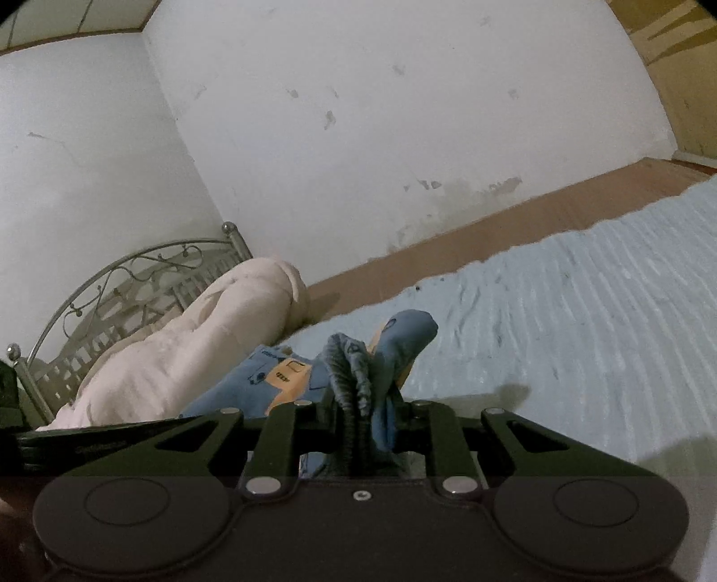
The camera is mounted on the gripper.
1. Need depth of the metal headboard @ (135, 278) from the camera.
About 1.38 m from the camera.
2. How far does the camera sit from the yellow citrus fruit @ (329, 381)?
I don't see a yellow citrus fruit.
